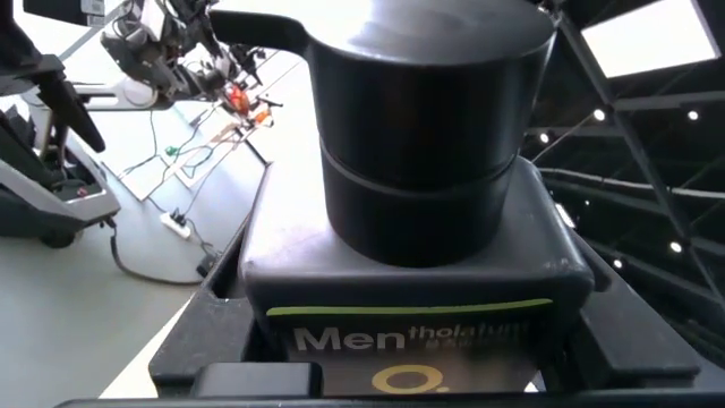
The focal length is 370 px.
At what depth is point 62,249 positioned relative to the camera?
138.7 cm

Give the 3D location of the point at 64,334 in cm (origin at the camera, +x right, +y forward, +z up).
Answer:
(-94.6, 116.3, -43.0)

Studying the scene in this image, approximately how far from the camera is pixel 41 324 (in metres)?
1.128

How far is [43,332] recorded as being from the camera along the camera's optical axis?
1116 millimetres

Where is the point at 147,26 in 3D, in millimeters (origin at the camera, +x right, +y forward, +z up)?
(-589, 1015, 485)

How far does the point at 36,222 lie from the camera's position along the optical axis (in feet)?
3.864

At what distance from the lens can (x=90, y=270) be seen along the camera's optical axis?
4.670ft

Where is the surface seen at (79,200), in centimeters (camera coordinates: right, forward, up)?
(-91.1, 118.6, 0.2)

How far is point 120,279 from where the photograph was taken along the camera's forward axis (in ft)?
4.967

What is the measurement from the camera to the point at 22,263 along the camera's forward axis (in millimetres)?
1220

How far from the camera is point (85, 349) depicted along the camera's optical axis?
1184mm

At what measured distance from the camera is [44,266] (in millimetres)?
1277
